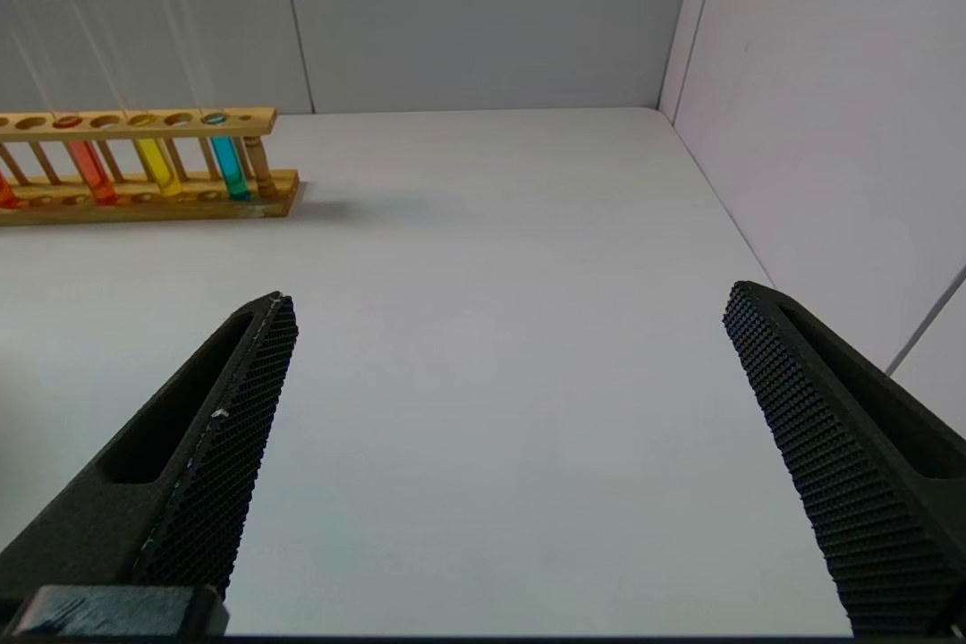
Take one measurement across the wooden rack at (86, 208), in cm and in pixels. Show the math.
Real size ≈ 9.4 cm
Opposite edges: (92, 111), (95, 223)
Size in the image = √((95 − 92)² + (223 − 111)²) = 112 px
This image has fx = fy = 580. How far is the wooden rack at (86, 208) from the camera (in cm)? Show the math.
Depth = focal length × real size ÷ size in the image = 580 × 9.4 ÷ 112 = 48.7 cm
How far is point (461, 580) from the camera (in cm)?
25.1
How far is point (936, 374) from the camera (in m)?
0.31
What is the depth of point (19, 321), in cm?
38.8
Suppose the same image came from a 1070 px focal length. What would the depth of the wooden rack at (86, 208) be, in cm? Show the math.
Depth = focal length × real size ÷ size in the image = 1070 × 9.4 ÷ 112 = 89.8 cm
